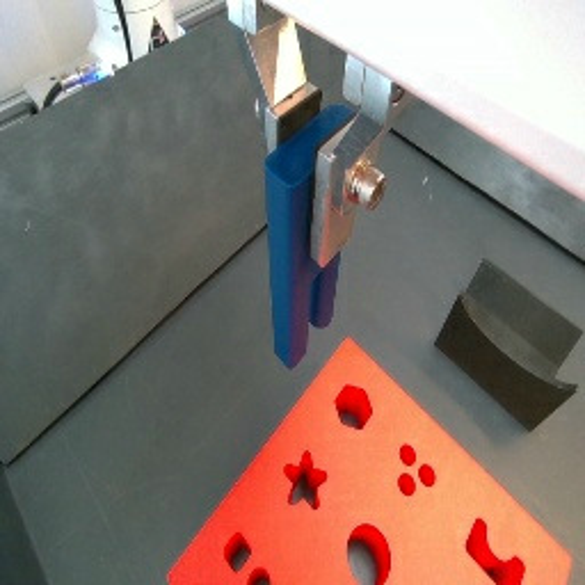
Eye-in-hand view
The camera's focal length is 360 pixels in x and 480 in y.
Taking the spot at (314, 156) as the closer one, how much farther is the spot at (218, 250)?
[1] 13.5 inches
[2] 27.2 inches
[3] 55.0 inches
[4] 111.2 inches
-> [1] 13.5 inches
Taking the spot at (193, 449) as the closer one, how much farther is the spot at (519, 231)?
[1] 5.8 inches
[2] 2.9 inches
-> [1] 5.8 inches
Taking the spot at (282, 165) as the closer one, how much farther is the spot at (547, 449)?
[1] 2.4 inches
[2] 4.8 inches
[3] 9.7 inches
-> [3] 9.7 inches
In this picture, how far from the camera is the spot at (124, 421)?
[1] 15.0 inches
[2] 9.0 inches
-> [1] 15.0 inches
